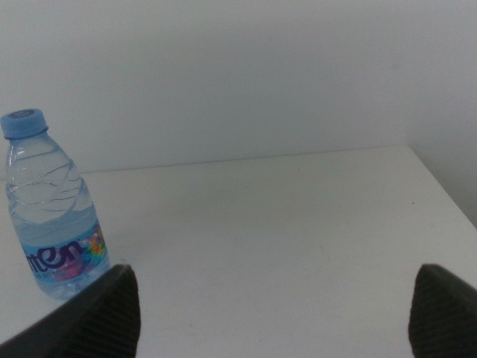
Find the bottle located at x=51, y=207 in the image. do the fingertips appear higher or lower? lower
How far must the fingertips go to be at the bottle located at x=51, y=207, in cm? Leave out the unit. 29.5
